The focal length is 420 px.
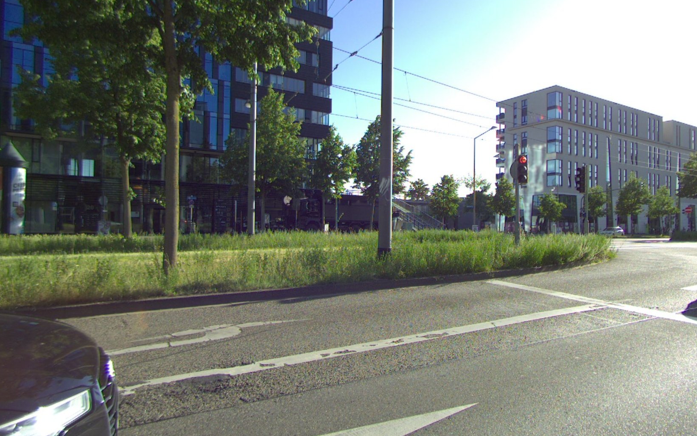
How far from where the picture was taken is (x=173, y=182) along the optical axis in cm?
766

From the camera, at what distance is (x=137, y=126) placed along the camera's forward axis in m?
16.0

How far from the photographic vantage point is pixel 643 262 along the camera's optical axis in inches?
551

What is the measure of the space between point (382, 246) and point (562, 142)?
7633cm

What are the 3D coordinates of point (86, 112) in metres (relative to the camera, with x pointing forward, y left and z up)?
(15.74, 9.89, 3.81)

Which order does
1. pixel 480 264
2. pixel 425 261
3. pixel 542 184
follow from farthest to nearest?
pixel 542 184 > pixel 480 264 > pixel 425 261

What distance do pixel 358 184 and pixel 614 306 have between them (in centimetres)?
2998

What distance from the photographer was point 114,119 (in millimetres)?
16835

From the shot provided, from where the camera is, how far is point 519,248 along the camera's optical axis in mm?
11703

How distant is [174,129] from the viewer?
7643 millimetres

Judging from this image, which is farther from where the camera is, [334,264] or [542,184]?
[542,184]

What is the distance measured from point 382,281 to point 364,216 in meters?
31.0

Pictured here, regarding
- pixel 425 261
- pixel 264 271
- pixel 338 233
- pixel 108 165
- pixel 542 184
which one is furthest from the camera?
pixel 542 184

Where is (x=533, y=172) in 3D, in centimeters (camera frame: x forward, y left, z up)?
(7674, -3404, 811)

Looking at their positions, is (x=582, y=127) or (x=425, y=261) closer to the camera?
(x=425, y=261)

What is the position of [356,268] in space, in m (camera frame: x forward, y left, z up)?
(8.93, -0.16, -1.03)

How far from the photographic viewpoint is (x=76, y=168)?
3743cm

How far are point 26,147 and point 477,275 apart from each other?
4053 centimetres

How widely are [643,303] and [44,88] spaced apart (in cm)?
1868

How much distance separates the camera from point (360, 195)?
3910 centimetres

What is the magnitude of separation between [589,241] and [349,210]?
25.3m

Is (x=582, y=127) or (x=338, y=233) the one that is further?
(x=582, y=127)

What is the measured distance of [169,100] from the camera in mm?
7410
